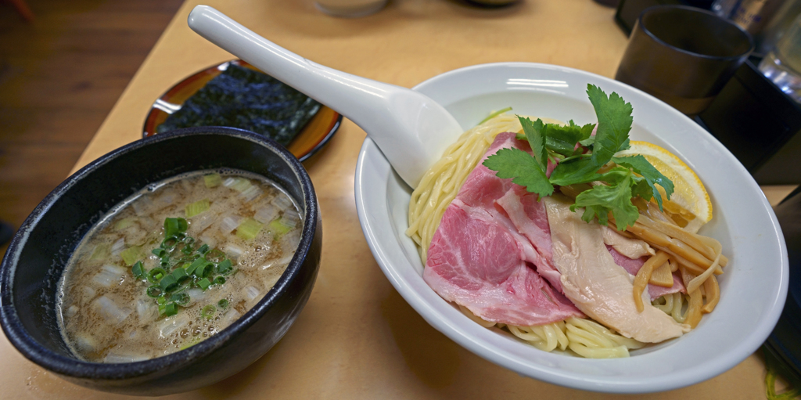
**Question:** The chicken chashu slice seen at (601, 277) — how long is it in m?
**Answer:** roughly 0.084 m

**Question:** Please report the distance between the lens and the yellow noodles seen at (435, 208). Use m.
**Answer:** roughly 0.254 m

**Question:** Width of the yellow noodles seen at (435, 208) please. Use m.
**Answer:** roughly 0.136 m

**Question:** Compared to 0.2 m, is the rare pork slice seen at (497, 252) wider? (Y/N)
**Answer:** N

**Question:** Now determine: the chicken chashu slice seen at (601, 277) or the soup spoon seen at (346, 95), which is farther from the camera?
**Answer:** the soup spoon

**Question:** How much distance separates the camera from the rare pork slice seen at (497, 252) in m?
**Answer:** roughly 0.226 m

